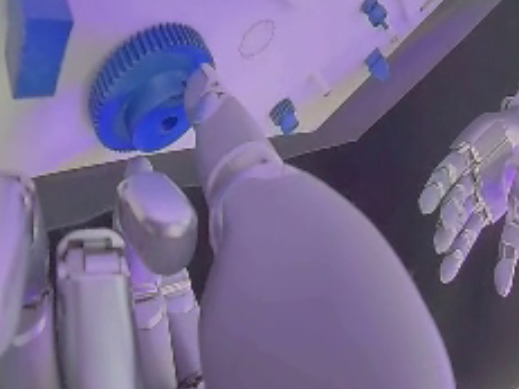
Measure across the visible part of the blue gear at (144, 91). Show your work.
Real size ≈ 5.5 cm
Endpoints: (124, 151), (168, 24)
Size in the image = √((168 − 124)² + (151 − 24)²) = 134 px
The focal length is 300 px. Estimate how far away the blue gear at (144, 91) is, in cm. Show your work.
Depth = focal length × real size ÷ size in the image = 300 × 5.5 ÷ 134 = 12.3 cm
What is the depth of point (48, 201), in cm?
16.8
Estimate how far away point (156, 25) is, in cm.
11.1
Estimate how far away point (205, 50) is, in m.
0.126
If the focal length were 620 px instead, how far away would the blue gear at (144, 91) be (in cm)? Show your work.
Depth = focal length × real size ÷ size in the image = 620 × 5.5 ÷ 134 = 25.4 cm
